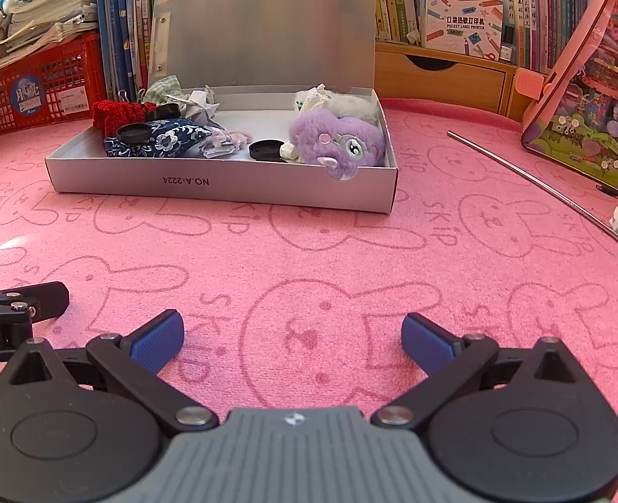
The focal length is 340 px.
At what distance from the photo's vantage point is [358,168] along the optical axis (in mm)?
213

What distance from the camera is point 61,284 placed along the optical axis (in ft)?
0.49

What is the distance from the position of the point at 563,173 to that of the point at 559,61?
16.0 cm

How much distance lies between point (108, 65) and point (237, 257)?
1.455ft

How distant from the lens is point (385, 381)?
139mm

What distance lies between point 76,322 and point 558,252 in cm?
31.2

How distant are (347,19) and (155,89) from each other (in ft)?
0.83

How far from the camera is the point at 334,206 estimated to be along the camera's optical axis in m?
0.23

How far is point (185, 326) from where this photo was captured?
6.15 inches

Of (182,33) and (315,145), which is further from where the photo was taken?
(182,33)

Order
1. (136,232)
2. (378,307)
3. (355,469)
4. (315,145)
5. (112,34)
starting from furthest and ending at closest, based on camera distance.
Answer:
1. (112,34)
2. (315,145)
3. (136,232)
4. (378,307)
5. (355,469)

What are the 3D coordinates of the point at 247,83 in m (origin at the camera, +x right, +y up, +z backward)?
(-0.079, 0.219, -0.409)

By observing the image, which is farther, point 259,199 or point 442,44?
point 442,44

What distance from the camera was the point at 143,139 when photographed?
0.842 feet

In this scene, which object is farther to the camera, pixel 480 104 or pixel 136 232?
pixel 480 104

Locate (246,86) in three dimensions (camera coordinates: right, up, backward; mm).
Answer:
(-77, 204, -390)

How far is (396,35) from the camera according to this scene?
435 mm

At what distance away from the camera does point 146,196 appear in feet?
0.81

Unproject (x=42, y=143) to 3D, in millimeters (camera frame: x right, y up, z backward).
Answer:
(-383, 150, -369)

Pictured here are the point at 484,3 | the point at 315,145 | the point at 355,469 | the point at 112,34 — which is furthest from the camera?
the point at 112,34

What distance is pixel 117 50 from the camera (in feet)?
1.30

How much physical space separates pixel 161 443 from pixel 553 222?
29.9 centimetres

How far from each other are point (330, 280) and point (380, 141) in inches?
5.44
